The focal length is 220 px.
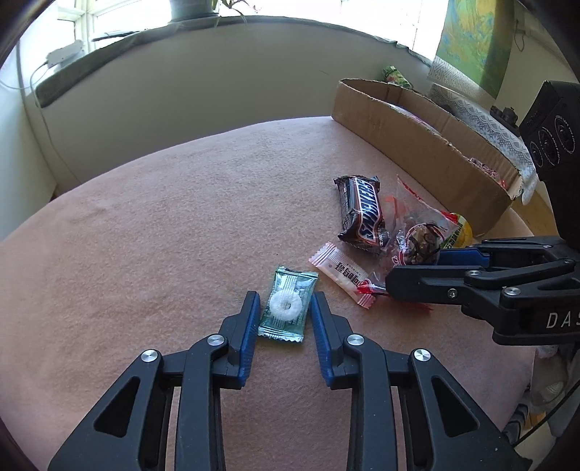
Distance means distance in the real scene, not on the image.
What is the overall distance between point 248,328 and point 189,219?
0.105m

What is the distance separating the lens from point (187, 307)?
119mm

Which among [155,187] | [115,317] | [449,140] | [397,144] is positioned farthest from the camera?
[449,140]

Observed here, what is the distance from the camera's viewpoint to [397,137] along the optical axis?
0.200m

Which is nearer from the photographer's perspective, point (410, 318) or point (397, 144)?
point (410, 318)

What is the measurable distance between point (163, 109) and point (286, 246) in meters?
0.563

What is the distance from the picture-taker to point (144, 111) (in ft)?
1.380

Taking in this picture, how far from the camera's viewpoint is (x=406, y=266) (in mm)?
102

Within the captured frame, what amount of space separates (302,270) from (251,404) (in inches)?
3.35

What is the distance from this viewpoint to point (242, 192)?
17.9 centimetres

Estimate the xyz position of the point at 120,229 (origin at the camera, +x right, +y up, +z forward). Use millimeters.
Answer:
(-136, 10, 148)

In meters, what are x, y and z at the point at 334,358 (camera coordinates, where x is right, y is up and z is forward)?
(0.018, -0.043, 0.072)

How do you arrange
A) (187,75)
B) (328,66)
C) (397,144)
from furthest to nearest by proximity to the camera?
(328,66) > (187,75) > (397,144)

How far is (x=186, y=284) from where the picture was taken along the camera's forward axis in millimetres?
128

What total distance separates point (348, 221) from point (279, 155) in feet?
0.354

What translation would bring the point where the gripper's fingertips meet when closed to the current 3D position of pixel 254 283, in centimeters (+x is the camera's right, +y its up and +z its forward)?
(-1.9, 0.9, 0.2)

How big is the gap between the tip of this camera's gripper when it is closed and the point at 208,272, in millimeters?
51

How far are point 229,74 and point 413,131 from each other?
52.6 centimetres

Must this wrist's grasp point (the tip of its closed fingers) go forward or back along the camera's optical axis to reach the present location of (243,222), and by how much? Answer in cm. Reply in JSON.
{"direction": "forward", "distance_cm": 2.9}

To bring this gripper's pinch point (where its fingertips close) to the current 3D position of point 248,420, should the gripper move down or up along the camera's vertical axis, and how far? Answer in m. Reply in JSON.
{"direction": "down", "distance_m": 0.054}

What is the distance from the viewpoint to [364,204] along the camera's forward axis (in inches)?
5.97

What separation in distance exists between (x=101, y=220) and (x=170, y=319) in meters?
0.126

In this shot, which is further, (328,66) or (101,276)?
(328,66)

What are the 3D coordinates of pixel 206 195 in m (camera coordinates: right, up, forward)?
(-0.066, 0.038, 0.174)

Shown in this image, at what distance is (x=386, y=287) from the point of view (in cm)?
10.8

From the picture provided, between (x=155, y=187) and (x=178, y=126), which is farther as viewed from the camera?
(x=178, y=126)

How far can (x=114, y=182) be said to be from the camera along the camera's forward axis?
0.596 ft
